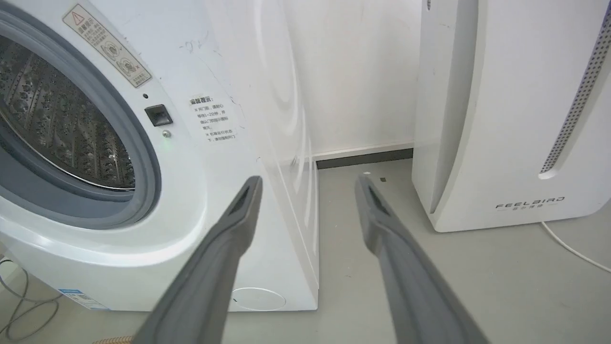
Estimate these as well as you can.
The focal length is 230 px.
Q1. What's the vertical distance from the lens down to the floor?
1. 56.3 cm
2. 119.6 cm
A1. 1. 56.3 cm

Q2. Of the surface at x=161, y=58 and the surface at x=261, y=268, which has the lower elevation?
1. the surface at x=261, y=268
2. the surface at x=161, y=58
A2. 1. the surface at x=261, y=268

